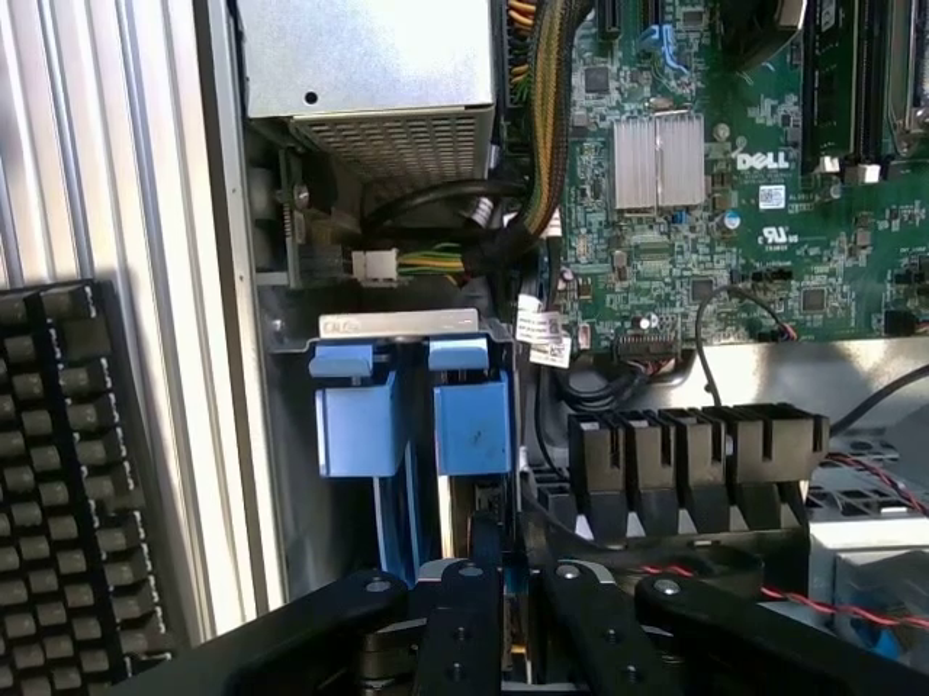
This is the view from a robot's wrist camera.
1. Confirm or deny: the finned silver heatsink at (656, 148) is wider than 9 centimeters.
no
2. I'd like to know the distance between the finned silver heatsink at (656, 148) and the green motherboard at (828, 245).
approx. 10.5 centimeters
